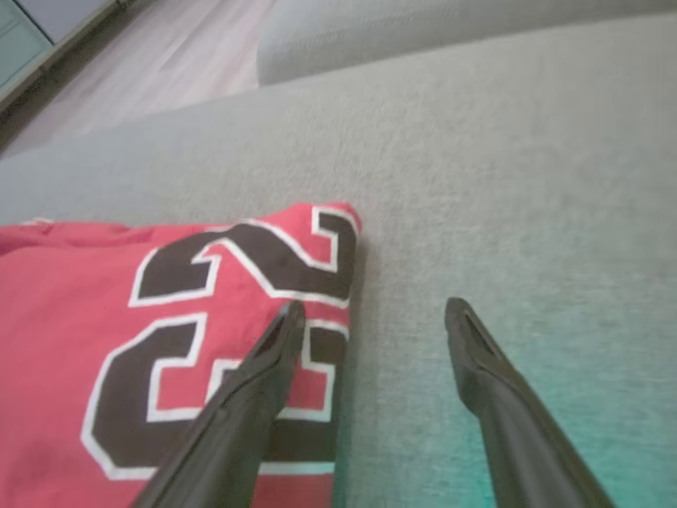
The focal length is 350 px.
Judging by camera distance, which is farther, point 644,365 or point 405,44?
point 405,44

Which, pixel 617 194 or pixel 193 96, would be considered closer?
pixel 617 194

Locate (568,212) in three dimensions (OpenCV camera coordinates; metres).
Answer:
(0.083, -0.015, 0.120)

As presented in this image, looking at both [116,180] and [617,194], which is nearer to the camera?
[617,194]

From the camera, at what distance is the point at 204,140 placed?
24.4 cm

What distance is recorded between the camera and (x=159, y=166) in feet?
0.81

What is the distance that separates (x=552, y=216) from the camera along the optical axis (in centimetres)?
12.1

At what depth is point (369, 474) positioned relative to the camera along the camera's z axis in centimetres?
9.5

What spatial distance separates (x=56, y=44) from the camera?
6.301ft

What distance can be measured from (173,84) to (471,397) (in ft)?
5.38

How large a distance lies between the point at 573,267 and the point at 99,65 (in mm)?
2468

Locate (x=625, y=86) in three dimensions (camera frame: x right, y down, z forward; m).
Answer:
(0.125, -0.074, 0.143)

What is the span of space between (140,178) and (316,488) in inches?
9.19

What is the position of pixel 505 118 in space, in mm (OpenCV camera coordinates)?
(76, -62, 156)

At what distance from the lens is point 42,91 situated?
2.04m

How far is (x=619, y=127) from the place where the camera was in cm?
13.1

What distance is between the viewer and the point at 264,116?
9.23 inches

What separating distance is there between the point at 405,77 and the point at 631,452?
0.660 ft

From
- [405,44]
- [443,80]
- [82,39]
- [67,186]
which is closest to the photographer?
[443,80]

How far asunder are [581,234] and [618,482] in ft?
0.25

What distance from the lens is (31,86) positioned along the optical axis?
2061 mm

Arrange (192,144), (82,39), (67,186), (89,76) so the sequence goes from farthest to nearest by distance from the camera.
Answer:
(82,39) → (89,76) → (67,186) → (192,144)

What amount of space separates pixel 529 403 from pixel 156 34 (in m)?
2.36
